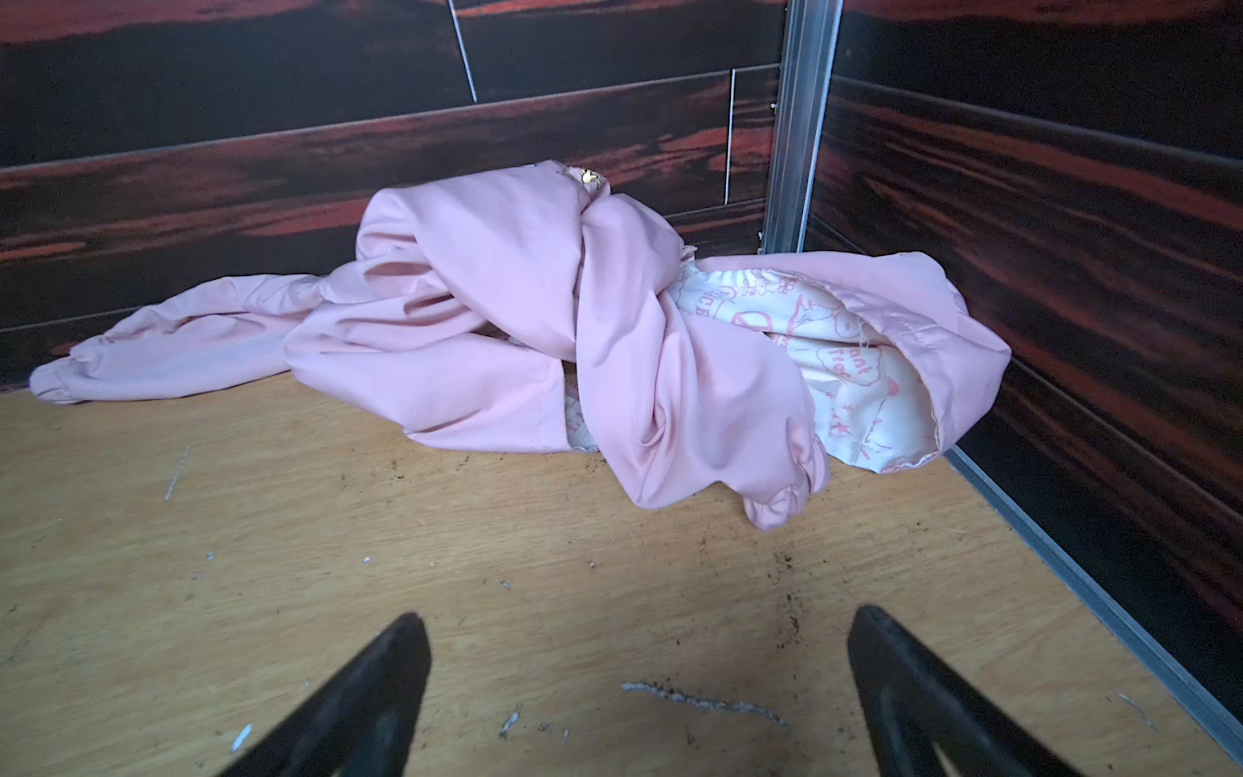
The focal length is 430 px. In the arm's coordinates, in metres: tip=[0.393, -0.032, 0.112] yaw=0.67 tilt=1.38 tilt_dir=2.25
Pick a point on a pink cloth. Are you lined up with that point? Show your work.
Pink cloth: at (520, 252)
Spot straight below the gripper: (652, 774)
Offset right in the image ≈ -0.064 m
Offset up in the image ≈ 0.205 m
Image right, in the arm's axes = (cos(yaw), sin(yaw)) = (cos(0.67), sin(0.67)) = (0.784, 0.621)
Image up, in the arm's axes = (-sin(yaw), cos(yaw)) = (-0.621, 0.784)
Move = offset right * image right + offset up * image up = -0.064 * (0.784, 0.621) + 0.205 * (-0.621, 0.784) = (-0.177, 0.121) m
New position = tip + move = (0.393, -0.032) + (-0.177, 0.121) = (0.216, 0.089) m
Distance to move = sqrt((-0.177)^2 + 0.121^2) = 0.214 m
Lined up (within 0.02 m)? 0.214 >= 0.02, so no
